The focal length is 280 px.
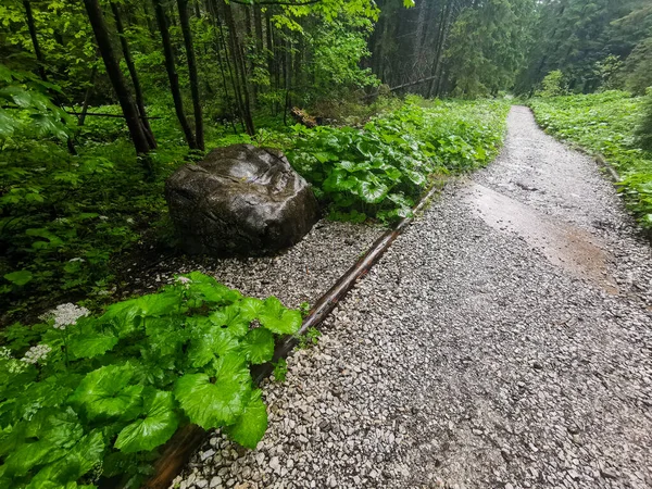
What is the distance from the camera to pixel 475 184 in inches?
247

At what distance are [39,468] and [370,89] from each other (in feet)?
52.3

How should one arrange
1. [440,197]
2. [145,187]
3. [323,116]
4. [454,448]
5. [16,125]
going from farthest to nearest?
[323,116] → [440,197] → [145,187] → [454,448] → [16,125]

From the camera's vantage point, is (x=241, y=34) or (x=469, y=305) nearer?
(x=469, y=305)

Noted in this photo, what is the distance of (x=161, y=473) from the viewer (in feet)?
5.07

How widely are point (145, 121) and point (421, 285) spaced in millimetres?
5603

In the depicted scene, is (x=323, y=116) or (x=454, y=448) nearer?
(x=454, y=448)

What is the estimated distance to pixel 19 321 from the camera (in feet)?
8.21

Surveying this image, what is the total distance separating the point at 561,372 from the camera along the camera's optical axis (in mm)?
2375

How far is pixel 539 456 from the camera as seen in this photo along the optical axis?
1834 millimetres

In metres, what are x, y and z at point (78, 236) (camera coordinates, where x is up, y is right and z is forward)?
(0.10, -3.06, 3.48)

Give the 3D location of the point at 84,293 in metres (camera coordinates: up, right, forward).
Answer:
(-0.50, -2.47, 2.87)

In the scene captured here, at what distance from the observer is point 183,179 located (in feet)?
11.6

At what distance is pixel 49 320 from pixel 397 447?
2842 mm

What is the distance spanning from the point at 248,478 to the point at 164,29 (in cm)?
526

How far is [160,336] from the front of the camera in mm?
1763

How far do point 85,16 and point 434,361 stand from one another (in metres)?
7.44

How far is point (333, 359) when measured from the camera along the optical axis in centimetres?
245

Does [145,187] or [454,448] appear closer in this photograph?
[454,448]

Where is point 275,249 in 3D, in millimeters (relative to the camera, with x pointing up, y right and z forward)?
(-64, -659, 3666)

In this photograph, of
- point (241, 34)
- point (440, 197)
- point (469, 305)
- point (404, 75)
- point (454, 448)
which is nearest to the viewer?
point (454, 448)

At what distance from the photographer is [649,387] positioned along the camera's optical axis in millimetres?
2258

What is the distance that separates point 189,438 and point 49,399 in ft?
2.44
